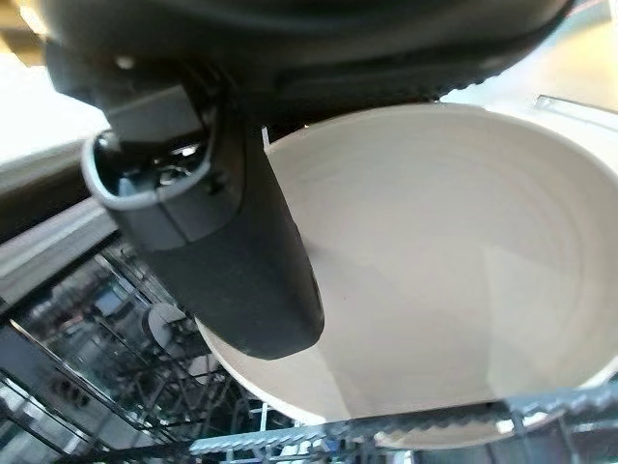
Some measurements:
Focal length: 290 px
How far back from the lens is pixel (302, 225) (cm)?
About 12.6 centimetres.
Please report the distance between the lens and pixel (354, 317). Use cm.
About 14.9 centimetres.
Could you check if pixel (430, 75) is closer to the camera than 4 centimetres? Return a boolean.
False
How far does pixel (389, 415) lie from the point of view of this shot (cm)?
About 13.6 centimetres.
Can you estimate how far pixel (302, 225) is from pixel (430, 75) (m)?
About 0.079 metres.
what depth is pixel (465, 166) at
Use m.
About 0.115 metres.
